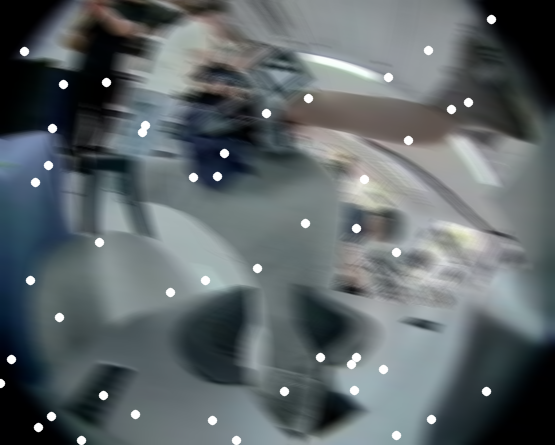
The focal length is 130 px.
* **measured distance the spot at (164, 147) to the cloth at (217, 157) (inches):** 78.7
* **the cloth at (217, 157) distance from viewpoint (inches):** 9.0
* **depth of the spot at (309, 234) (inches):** 7.6
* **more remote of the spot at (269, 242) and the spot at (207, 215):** spot at (207, 215)
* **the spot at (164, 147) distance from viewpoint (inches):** 51.9
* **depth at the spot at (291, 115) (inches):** 6.4
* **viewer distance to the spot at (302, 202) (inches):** 8.1
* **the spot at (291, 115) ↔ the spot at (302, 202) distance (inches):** 5.3
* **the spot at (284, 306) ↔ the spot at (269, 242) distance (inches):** 4.2
